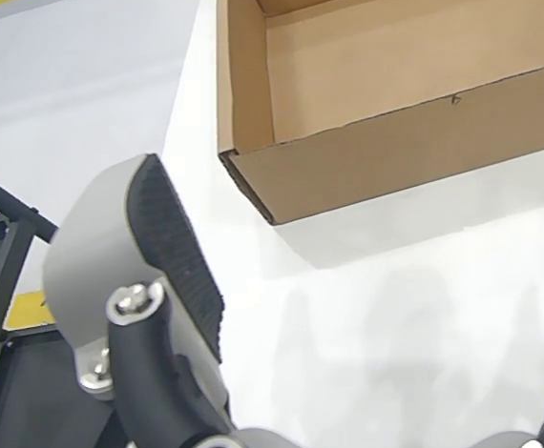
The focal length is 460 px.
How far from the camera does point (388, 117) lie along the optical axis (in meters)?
0.20

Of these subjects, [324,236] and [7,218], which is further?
[7,218]

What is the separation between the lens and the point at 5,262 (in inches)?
23.66

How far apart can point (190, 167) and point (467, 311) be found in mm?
194

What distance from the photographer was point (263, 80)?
0.31 metres

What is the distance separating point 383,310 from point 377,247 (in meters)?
0.03

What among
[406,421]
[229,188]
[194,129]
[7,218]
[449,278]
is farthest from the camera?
[7,218]

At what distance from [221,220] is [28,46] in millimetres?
1600

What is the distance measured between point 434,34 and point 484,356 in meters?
0.22

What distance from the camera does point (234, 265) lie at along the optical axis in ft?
0.86

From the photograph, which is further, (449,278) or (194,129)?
(194,129)

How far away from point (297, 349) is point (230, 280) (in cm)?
5.5

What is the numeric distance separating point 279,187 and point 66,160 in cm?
109.8

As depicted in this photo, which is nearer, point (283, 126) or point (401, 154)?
point (401, 154)

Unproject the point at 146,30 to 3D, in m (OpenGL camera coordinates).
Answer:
(-0.382, 0.585, -1.408)

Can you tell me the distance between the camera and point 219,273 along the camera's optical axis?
0.27 m

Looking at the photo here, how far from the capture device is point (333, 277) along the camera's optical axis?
9.45 inches

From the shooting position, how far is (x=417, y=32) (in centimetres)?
30.9

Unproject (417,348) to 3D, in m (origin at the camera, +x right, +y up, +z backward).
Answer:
(0.066, -0.057, -0.209)

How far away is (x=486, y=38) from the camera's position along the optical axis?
0.940ft

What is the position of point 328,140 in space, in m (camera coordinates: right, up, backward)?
(0.026, 0.038, -0.207)

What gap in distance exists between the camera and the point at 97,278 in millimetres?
103

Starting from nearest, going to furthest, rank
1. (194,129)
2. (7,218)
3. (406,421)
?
1. (406,421)
2. (194,129)
3. (7,218)
